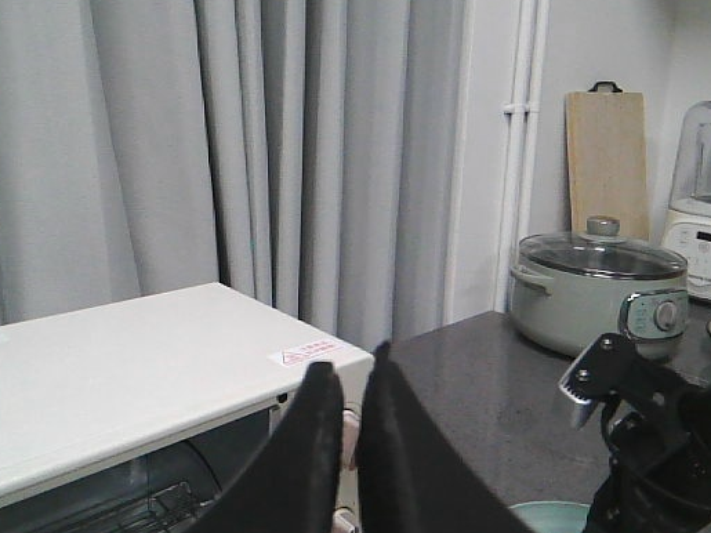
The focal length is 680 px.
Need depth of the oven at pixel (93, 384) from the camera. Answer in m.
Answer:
0.414 m
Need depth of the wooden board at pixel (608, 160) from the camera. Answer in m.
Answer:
1.277 m
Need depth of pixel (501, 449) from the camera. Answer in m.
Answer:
0.735 m
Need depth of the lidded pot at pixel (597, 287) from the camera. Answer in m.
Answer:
0.911 m
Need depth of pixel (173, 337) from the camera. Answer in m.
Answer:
0.484 m
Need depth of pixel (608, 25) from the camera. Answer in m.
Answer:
1.224 m
